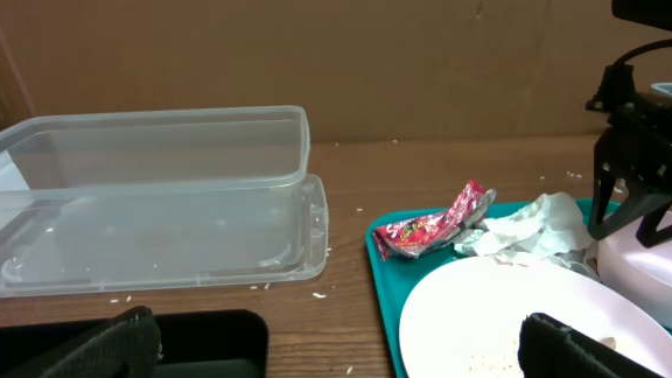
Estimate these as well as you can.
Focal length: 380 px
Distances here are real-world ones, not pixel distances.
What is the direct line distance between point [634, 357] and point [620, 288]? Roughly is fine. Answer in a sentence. The real-world distance between point [634, 357] and point [620, 288] is approximately 6 centimetres.
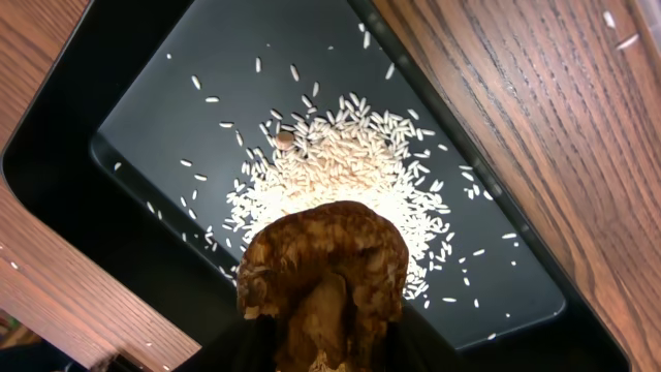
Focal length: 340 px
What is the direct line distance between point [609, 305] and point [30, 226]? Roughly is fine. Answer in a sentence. The real-world distance between point [609, 305] and point [30, 226] is approximately 38 centimetres.
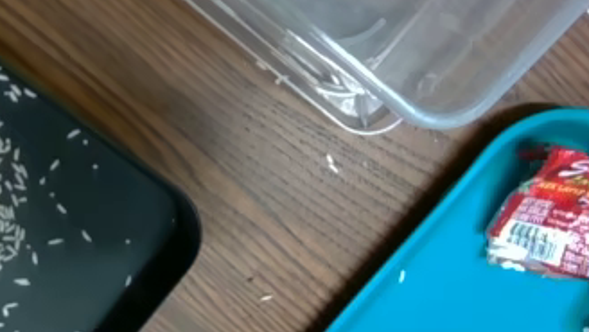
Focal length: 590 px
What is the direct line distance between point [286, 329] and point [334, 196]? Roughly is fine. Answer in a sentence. The real-world distance between point [286, 329] and point [334, 196] is approximately 7 centimetres.
